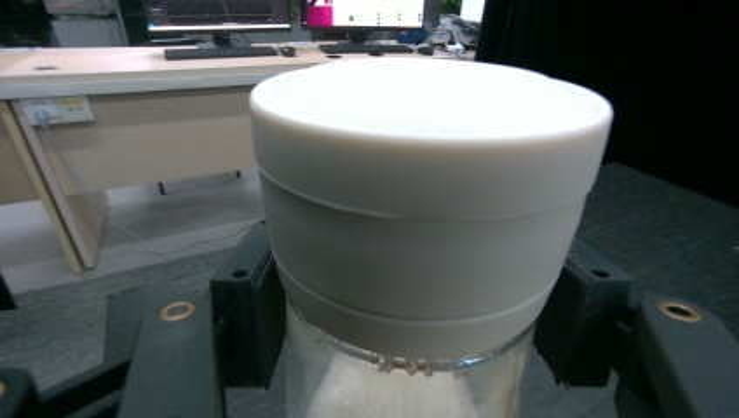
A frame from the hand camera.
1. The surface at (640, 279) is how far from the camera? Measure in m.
0.251 m
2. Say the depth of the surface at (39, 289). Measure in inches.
54.2 in
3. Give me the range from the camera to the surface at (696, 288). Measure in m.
0.245 m
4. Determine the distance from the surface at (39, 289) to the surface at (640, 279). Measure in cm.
180.7 cm
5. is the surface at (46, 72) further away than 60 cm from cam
yep
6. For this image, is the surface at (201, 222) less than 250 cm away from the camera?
yep
